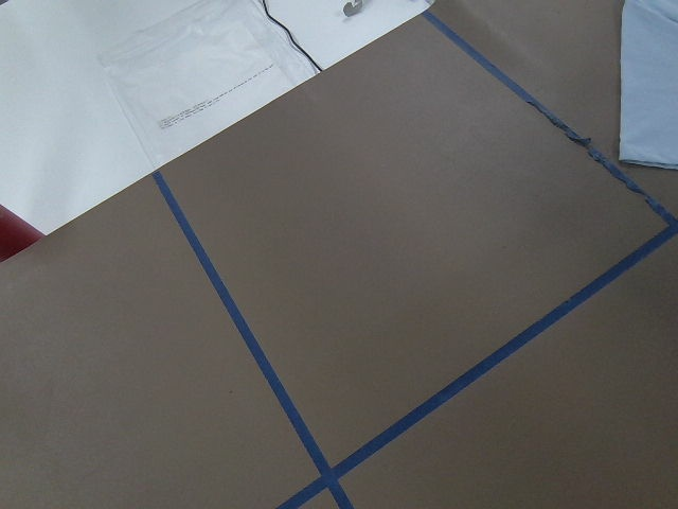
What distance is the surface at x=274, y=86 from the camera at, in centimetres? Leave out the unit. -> 76.4
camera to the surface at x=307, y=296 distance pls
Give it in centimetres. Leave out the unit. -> 49.6
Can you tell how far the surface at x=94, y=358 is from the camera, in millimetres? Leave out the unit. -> 500
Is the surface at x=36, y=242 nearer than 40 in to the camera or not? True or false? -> true
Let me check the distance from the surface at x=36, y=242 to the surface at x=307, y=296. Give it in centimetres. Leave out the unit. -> 33.1
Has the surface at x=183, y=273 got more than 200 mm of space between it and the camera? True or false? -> true
